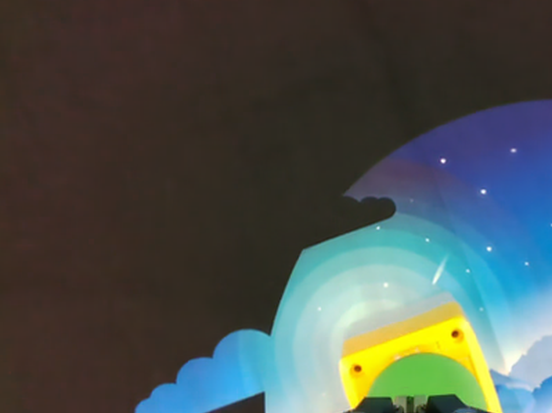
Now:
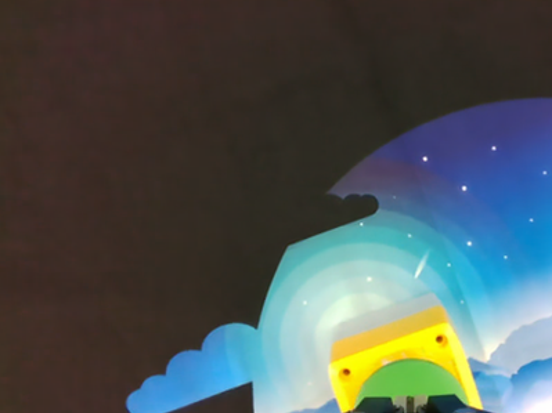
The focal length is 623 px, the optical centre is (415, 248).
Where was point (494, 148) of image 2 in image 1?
[514, 150]
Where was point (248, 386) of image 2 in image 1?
[260, 396]
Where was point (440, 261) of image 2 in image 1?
[459, 267]
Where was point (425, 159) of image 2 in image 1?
[442, 161]
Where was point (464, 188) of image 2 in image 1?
[483, 191]
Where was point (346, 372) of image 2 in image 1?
[357, 368]
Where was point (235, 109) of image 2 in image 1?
[253, 111]
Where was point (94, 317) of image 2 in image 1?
[105, 321]
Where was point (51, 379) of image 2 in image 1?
[60, 385]
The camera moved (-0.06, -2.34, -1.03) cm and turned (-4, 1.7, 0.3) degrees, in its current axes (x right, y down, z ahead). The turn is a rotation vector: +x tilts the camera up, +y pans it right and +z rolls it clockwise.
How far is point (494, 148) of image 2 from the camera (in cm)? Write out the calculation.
Same point in image 1: (514, 150)
Lens distortion: small
Without the rotation = (514, 150) rotated by (4, -1.7, -0.3) degrees = (496, 105)
Disparity in y = 105 - 148 = -43 px
Pixels from centre = 105 - 248 = -143 px
Depth = (focal length * move down - pixels from centre * move ahead) / disparity = (623 * (-2.34) - (-143) * (-1.03)) / (-43) = (-1457.82 - 147.29) / (-43) = -1605.11 / (-43) = 37.3 cm
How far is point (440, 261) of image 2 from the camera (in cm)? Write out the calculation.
Same point in image 1: (459, 267)
Lens distortion: small
Without the rotation = (459, 267) rotated by (4, -1.7, -0.3) degrees = (440, 223)
Disparity in y = 223 - 261 = -38 px
Pixels from centre = 223 - 248 = -25 px
Depth = (focal length * move down - pixels from centre * move ahead) / disparity = (623 * (-2.34) - (-25) * (-1.03)) / (-38) = (-1457.82 - 25.75) / (-38) = -1483.57 / (-38) = 39.0 cm
